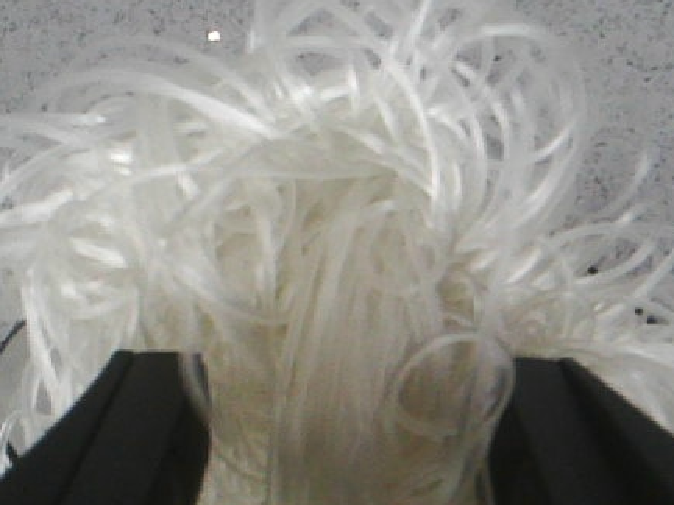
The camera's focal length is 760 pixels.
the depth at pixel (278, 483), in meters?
about 0.116 meters
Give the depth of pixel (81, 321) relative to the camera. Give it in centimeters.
about 13.0 centimeters
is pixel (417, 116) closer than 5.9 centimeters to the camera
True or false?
false
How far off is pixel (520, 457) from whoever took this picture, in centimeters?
about 9.6 centimeters
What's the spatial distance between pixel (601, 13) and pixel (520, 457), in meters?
about 0.216 meters
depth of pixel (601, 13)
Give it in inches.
about 10.6 inches
